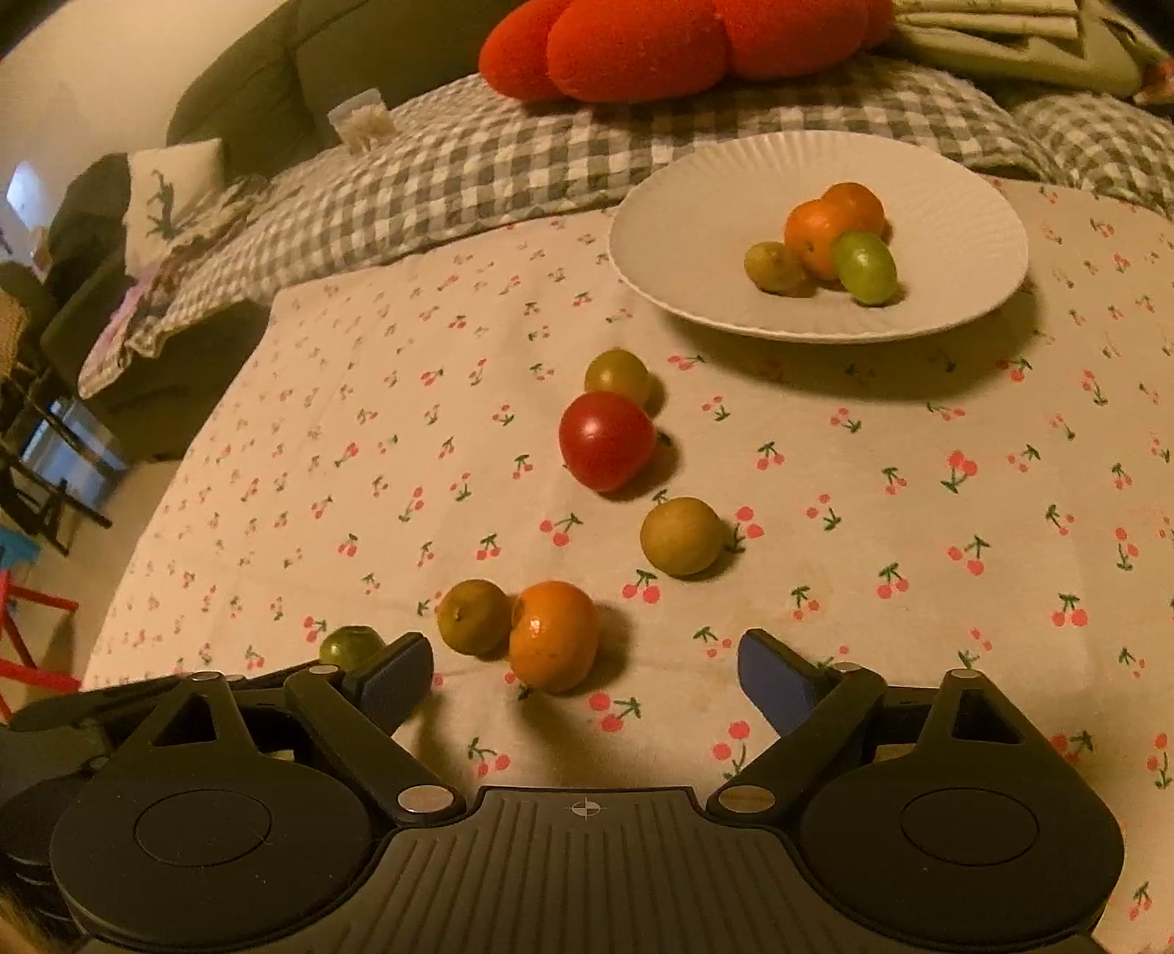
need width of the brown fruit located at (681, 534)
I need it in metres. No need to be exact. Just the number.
0.03
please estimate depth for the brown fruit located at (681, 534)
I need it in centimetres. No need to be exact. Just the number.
18
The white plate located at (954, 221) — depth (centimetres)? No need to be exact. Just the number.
21
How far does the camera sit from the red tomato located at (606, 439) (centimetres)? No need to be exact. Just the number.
20
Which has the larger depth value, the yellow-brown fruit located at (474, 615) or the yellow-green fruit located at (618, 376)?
yellow-green fruit
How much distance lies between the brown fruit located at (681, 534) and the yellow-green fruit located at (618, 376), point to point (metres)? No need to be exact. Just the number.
0.08
